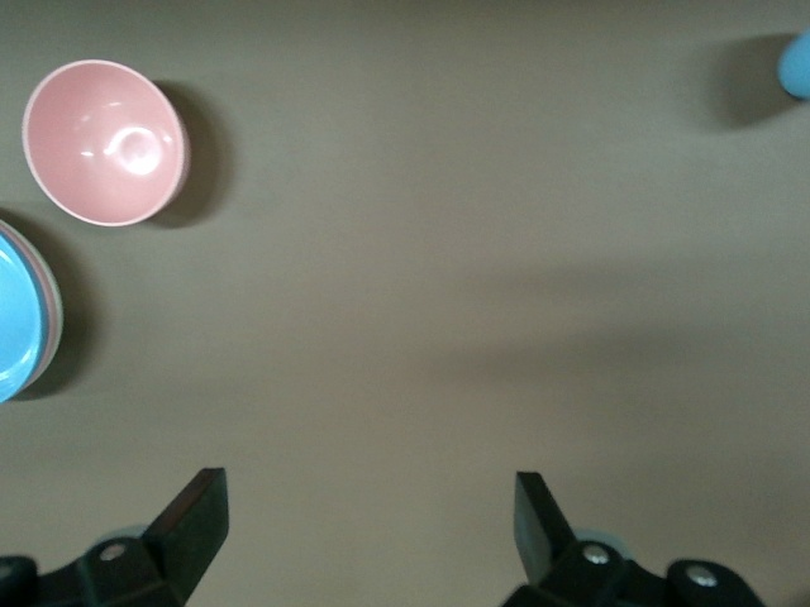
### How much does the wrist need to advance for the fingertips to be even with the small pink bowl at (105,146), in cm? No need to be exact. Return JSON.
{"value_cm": 31}

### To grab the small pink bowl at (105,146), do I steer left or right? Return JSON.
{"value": "left"}

